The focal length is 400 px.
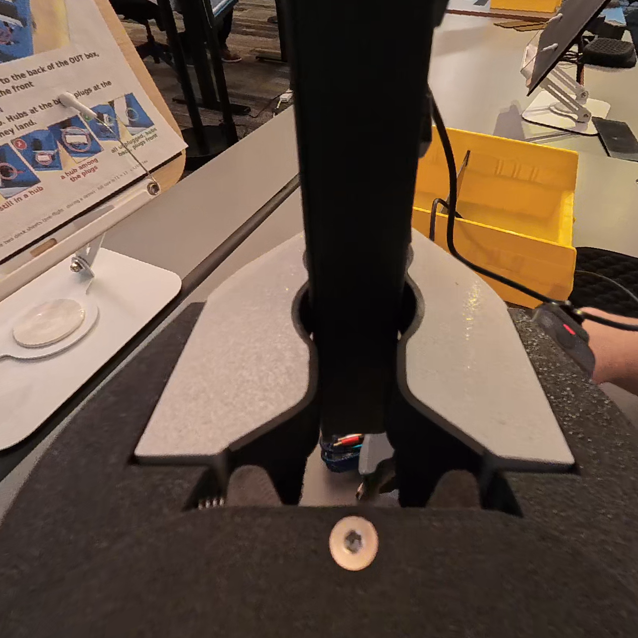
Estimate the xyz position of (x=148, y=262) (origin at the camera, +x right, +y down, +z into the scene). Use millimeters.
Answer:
(-205, -77, 515)

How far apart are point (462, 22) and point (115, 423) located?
6.205 feet

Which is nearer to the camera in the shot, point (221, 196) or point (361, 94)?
point (361, 94)

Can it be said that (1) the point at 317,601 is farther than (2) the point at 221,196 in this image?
No

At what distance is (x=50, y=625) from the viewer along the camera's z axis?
51mm

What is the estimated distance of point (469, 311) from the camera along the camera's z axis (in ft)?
0.30

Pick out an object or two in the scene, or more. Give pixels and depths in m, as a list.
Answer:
- yellow bin [517, 197]: 0.523 m
- long black USB hub [361, 42]: 0.051 m
- instruction sheet [10, 93]: 0.291 m

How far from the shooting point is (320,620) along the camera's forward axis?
4.9 cm

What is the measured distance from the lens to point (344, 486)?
0.33 metres

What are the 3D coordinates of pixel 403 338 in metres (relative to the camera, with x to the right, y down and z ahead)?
(0.018, 0.003, 0.084)

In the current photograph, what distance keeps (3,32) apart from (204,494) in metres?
0.38

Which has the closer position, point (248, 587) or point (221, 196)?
point (248, 587)

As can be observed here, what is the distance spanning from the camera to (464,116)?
84.1cm

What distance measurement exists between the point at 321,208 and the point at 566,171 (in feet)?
1.79

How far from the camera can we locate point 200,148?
6.566 ft

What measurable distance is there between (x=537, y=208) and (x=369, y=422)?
1.744 ft

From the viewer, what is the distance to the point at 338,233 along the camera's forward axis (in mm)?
76

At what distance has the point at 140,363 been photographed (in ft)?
0.28
